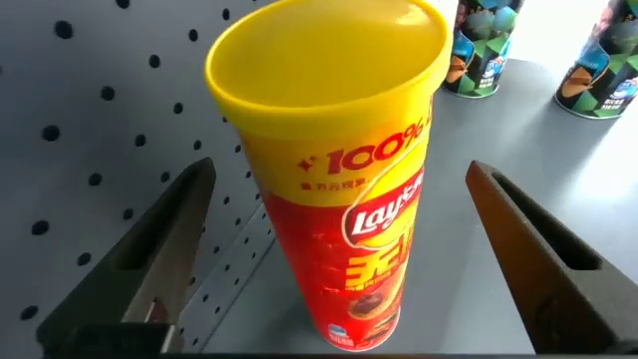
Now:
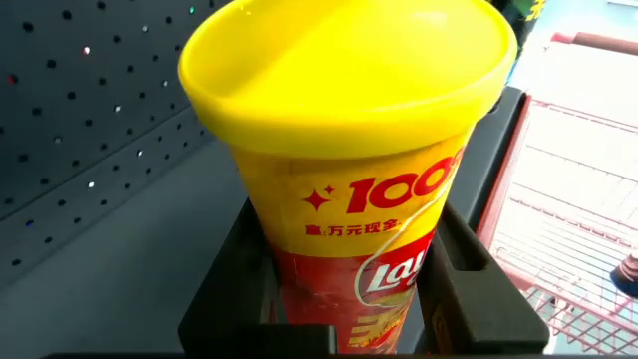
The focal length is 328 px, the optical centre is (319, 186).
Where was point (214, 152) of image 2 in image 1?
hidden
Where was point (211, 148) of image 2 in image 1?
hidden
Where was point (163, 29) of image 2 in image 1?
hidden
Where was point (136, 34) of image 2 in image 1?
hidden
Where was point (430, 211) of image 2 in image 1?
on the gripper
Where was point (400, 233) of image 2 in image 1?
on the gripper
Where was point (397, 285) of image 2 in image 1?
on the gripper
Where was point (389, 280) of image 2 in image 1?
on the gripper
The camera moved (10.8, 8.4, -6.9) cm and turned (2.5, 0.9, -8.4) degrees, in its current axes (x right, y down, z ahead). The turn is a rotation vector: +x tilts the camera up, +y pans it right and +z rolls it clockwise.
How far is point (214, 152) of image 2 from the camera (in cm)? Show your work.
In image 1: hidden, so can't triangulate
Estimated depth ≈ 37.7 cm
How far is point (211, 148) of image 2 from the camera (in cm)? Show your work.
In image 1: hidden, so can't triangulate
Estimated depth ≈ 38.4 cm
